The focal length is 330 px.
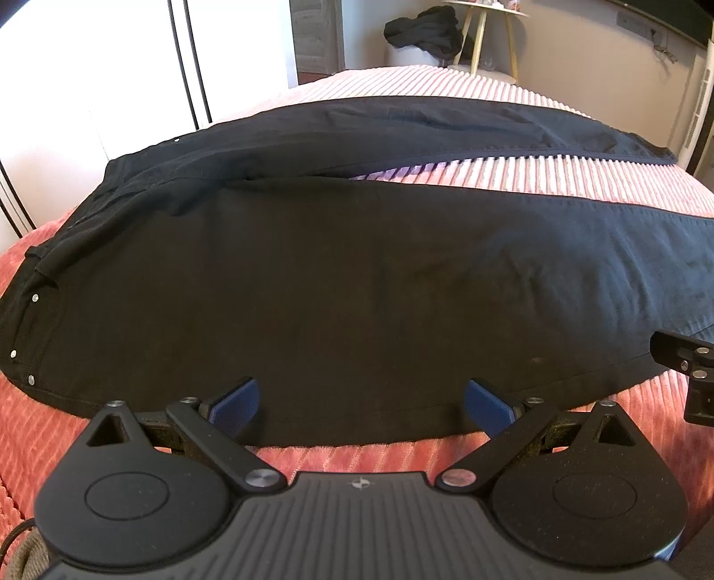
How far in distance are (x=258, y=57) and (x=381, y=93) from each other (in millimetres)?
925

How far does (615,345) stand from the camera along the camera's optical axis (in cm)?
19.6

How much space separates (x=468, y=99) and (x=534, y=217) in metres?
0.331

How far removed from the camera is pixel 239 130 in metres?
0.399

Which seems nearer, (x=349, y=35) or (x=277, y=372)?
(x=277, y=372)

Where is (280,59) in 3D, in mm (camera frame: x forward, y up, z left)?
(1120, 1056, 354)

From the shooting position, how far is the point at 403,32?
1.425 metres

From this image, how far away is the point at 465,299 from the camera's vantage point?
22.5 centimetres

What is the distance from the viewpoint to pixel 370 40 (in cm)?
188.7

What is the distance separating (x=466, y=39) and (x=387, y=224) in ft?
6.270

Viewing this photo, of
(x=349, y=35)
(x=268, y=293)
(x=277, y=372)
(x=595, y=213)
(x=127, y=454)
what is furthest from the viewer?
(x=349, y=35)

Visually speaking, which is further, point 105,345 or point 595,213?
point 595,213

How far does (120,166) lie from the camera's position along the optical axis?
0.401 meters

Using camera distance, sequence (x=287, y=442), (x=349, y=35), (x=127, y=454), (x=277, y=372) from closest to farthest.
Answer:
(x=127, y=454), (x=287, y=442), (x=277, y=372), (x=349, y=35)

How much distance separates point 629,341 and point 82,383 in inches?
16.67

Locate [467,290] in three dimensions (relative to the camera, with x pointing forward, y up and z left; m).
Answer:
(0.230, 0.010, -0.075)

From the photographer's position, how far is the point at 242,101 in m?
1.120

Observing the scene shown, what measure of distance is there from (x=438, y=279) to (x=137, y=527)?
22.6 cm

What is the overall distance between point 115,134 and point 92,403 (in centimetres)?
110.5

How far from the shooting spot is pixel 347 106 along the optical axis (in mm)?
424

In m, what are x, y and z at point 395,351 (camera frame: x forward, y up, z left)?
(0.202, -0.029, -0.020)

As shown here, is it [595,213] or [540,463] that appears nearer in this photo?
[540,463]

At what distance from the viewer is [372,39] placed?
186.9 cm
